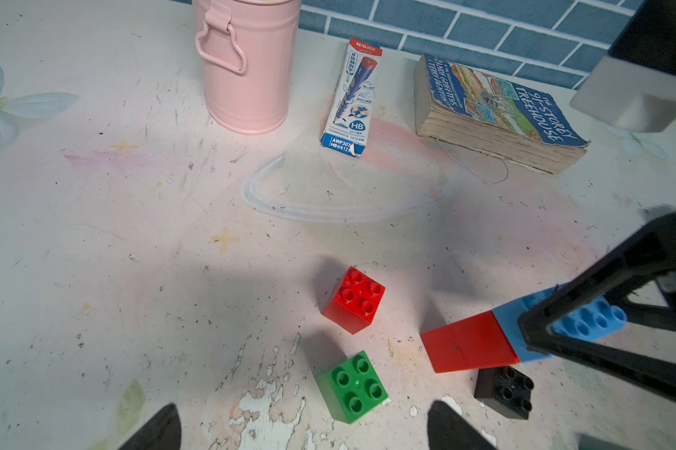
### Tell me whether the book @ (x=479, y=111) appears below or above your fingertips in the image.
above

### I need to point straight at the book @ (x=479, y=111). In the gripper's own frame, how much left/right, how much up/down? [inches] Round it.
8in to the right, then 3in up

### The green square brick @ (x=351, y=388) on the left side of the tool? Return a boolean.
false

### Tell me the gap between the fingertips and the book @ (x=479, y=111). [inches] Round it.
15in

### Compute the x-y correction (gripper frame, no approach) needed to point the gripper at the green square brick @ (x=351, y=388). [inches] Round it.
1in to the right, then 3in down

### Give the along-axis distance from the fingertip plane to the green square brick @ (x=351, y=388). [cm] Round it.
6cm

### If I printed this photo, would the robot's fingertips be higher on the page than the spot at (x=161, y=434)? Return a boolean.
true

